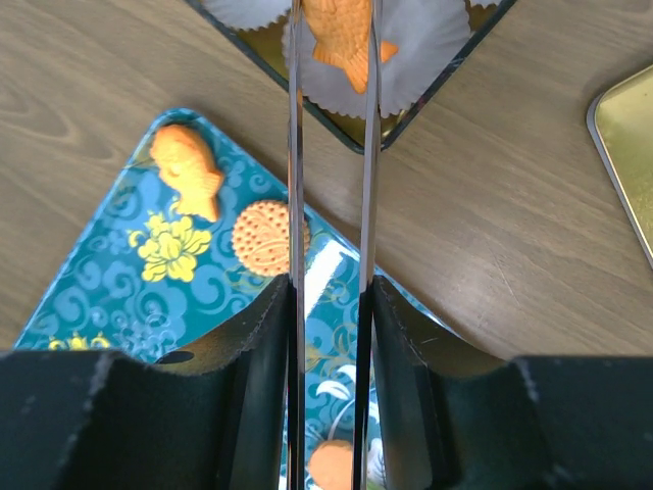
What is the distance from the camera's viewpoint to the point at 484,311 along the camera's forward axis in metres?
0.250

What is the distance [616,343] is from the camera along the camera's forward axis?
241 millimetres

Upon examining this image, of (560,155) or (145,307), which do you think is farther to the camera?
(145,307)

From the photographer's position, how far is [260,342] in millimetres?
89

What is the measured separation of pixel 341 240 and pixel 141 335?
6.58 inches

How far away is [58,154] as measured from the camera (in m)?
0.274

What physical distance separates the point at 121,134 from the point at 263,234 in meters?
0.119

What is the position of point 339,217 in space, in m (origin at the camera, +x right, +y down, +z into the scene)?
(0.005, -0.019, 0.251)

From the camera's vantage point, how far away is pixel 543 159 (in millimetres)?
225

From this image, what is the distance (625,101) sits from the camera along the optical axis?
20.9cm

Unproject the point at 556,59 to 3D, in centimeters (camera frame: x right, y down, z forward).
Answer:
(12.2, -10.2, 21.3)

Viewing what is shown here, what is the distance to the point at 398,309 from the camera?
10.6 centimetres

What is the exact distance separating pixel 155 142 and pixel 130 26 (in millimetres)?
77

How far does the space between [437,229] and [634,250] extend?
112mm

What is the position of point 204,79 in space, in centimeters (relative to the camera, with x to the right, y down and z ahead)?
(-7.9, -10.5, 24.6)

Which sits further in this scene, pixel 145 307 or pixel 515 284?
pixel 145 307

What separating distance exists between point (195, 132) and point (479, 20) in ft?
0.549

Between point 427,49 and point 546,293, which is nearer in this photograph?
point 427,49

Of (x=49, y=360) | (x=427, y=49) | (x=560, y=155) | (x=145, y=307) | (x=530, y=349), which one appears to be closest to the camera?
(x=49, y=360)

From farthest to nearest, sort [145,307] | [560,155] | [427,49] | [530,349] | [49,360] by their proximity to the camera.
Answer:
[145,307], [530,349], [560,155], [427,49], [49,360]

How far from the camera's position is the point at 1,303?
0.311 metres

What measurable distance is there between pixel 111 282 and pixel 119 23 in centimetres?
17.1

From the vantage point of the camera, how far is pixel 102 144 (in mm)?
267
